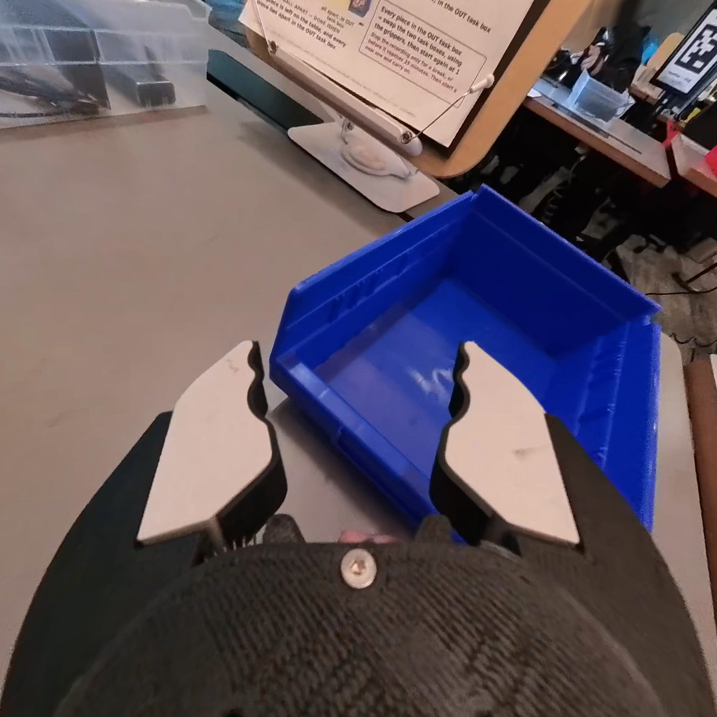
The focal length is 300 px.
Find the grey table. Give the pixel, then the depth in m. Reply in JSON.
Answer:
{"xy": [116, 252], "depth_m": 0.261}

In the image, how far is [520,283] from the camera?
345 millimetres

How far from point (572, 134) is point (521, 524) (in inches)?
68.69

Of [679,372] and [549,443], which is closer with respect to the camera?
[549,443]

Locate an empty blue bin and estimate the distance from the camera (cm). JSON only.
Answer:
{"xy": [504, 294], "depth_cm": 36.1}

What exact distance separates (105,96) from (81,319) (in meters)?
0.305

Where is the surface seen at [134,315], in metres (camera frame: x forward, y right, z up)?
(0.235, -0.175, 0.034)

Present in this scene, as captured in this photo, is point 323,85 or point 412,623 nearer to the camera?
point 412,623

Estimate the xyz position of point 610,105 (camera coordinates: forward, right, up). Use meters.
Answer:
(1.222, 1.022, 1.030)

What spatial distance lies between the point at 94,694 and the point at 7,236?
34.5 cm

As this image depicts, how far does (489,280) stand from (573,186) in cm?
133.4

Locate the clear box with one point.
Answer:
(78,58)

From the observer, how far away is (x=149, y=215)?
0.294 m

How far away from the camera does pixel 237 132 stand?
42.5cm

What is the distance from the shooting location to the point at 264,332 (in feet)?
0.861

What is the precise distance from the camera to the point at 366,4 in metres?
0.311

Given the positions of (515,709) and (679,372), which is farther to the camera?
(679,372)

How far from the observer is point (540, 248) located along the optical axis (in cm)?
31.6

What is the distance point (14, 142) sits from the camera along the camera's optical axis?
29.3 centimetres

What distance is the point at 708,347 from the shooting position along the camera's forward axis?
2.100m

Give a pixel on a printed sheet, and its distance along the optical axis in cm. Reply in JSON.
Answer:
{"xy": [372, 65], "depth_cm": 32.2}
